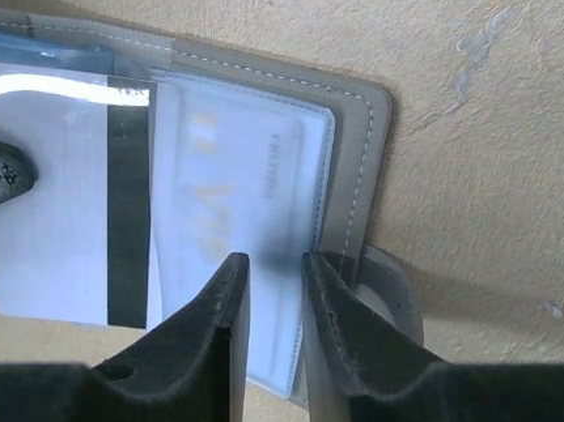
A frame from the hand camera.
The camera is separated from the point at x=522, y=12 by 110mm.
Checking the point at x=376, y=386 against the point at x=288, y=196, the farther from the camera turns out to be the point at x=288, y=196.
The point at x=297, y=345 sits 169mm from the camera.
